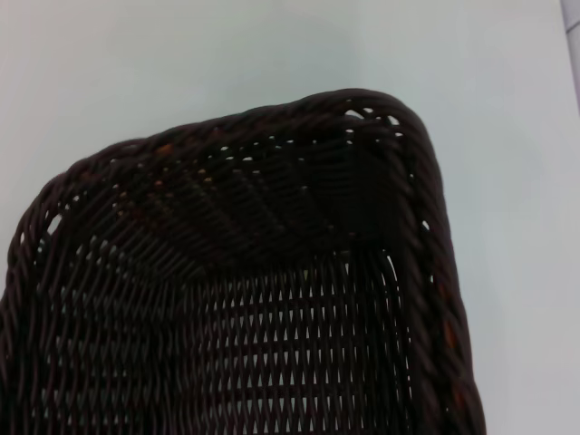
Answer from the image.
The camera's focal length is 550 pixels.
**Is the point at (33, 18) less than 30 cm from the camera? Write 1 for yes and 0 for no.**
0

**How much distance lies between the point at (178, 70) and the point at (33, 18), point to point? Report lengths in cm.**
Around 10.6 cm.

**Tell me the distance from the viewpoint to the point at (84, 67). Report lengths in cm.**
Around 39.0 cm.

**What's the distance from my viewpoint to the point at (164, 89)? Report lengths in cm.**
Around 39.6 cm.

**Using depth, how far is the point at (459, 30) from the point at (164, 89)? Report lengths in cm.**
Around 24.8 cm.

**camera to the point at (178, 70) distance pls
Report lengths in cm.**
Around 40.1 cm.

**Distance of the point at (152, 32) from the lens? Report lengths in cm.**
Around 40.5 cm.

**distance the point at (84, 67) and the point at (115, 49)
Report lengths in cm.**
Around 2.6 cm.

